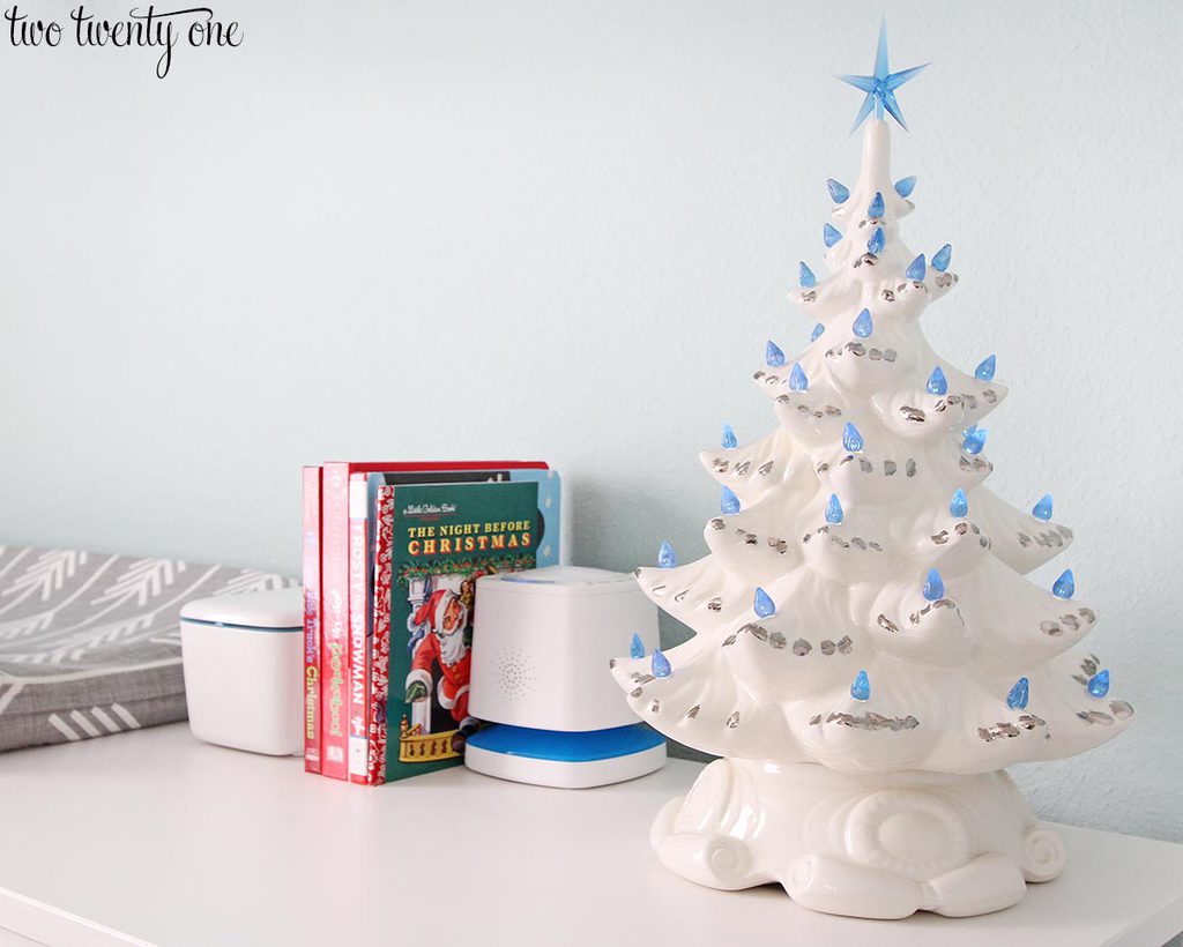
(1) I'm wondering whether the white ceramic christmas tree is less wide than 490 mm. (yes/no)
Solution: yes
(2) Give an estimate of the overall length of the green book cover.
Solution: 201 mm
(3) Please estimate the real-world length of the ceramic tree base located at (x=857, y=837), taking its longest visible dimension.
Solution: 220 mm
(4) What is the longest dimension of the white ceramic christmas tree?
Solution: 470 mm
